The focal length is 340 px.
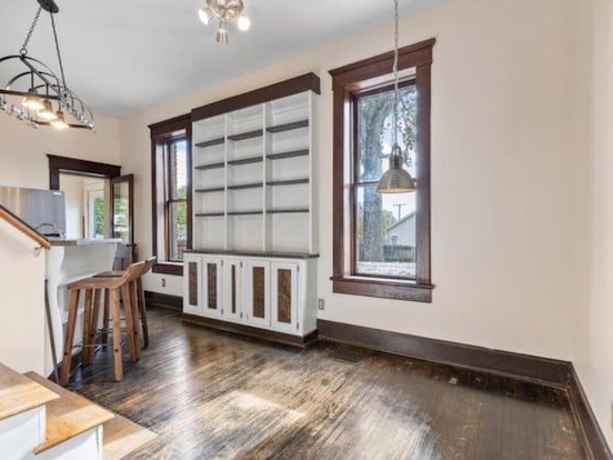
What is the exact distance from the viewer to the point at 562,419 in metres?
2.09

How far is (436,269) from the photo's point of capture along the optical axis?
3001 millimetres

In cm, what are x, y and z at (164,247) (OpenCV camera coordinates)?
(-227, 28, 534)

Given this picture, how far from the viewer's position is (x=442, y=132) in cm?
296

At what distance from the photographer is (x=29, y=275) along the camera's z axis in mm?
2126

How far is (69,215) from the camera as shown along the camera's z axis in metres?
7.71

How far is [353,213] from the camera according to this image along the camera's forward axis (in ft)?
11.7

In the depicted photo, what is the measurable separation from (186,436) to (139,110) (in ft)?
17.0

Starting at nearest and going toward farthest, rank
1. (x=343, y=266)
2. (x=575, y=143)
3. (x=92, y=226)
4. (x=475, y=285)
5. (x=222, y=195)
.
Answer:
1. (x=575, y=143)
2. (x=475, y=285)
3. (x=343, y=266)
4. (x=222, y=195)
5. (x=92, y=226)

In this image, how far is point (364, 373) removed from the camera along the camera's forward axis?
2.74 meters

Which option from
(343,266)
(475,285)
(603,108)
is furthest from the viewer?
(343,266)

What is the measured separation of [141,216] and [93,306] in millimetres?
2966

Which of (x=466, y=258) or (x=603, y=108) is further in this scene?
(x=466, y=258)

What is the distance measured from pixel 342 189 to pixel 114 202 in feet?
14.3

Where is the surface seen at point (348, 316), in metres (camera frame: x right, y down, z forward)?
(0.43, 0.89, 3.47)

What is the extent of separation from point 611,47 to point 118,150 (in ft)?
20.9

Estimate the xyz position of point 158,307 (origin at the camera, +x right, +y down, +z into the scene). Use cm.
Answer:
(-230, 120, 516)

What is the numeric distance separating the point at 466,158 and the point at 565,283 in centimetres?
119

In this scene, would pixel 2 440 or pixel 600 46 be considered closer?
pixel 2 440

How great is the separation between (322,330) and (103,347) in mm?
2175

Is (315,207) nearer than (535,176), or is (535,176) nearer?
(535,176)

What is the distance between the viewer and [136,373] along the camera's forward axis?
2.71 meters

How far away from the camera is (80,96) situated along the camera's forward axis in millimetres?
4832
